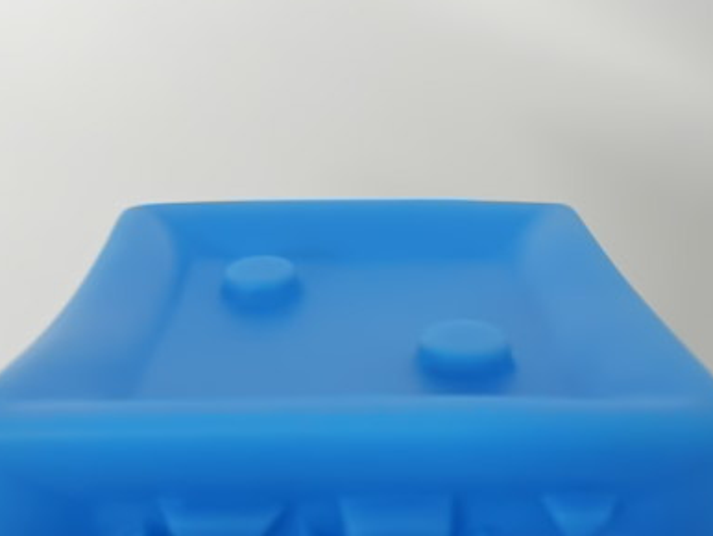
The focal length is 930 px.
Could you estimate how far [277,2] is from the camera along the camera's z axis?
9.21 inches

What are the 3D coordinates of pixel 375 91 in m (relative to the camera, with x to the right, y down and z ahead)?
(0.005, -0.046, 0.241)

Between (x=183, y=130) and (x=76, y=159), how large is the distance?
30mm

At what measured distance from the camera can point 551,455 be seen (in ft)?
0.230

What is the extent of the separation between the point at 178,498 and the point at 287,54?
0.183 meters

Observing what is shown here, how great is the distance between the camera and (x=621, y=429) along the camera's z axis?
7.1 centimetres

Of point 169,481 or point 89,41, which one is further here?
point 89,41

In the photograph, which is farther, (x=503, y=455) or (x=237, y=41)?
(x=237, y=41)

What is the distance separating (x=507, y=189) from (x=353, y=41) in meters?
0.057

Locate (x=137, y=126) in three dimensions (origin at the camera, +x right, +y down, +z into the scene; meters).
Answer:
(-0.057, -0.037, 0.245)

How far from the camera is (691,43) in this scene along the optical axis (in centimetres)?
23.7

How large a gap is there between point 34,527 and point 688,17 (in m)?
0.213

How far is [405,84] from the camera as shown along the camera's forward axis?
24.1 centimetres

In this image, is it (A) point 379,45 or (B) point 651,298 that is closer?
(A) point 379,45

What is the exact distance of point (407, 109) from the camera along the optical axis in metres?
0.243

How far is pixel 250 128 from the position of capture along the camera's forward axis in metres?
0.245

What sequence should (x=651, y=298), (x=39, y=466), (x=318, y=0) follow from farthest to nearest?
(x=651, y=298) → (x=318, y=0) → (x=39, y=466)

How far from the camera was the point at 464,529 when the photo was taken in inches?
2.83

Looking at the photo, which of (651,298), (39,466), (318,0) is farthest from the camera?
(651,298)

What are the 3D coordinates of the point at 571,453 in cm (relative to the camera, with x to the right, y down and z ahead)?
(1.6, 1.4, 7.0)

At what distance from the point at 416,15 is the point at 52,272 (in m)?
0.120

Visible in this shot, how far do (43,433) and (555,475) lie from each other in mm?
37

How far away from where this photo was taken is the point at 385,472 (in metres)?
0.070
